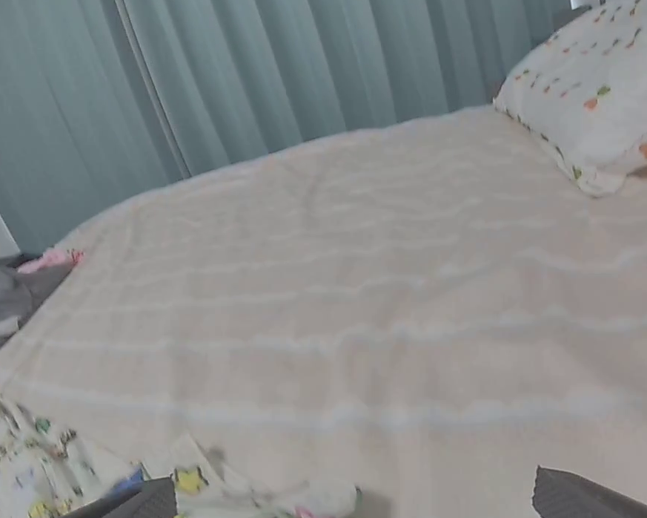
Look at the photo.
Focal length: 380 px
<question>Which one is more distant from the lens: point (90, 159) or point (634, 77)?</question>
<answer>point (90, 159)</answer>
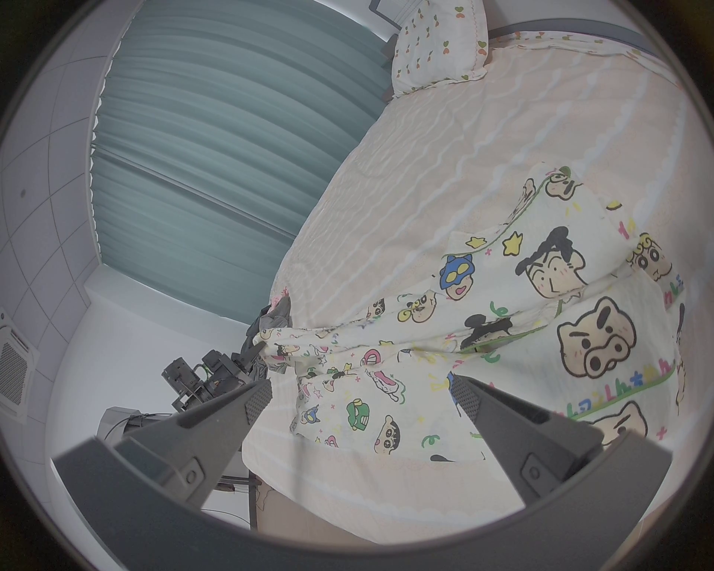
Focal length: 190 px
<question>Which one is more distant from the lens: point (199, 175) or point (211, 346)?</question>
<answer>point (211, 346)</answer>
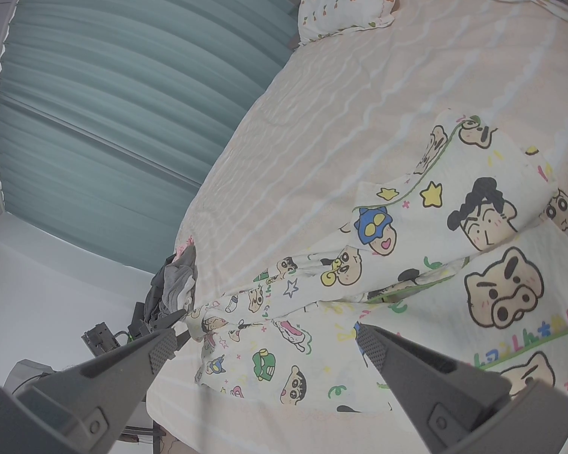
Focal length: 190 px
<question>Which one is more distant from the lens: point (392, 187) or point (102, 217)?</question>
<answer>point (102, 217)</answer>
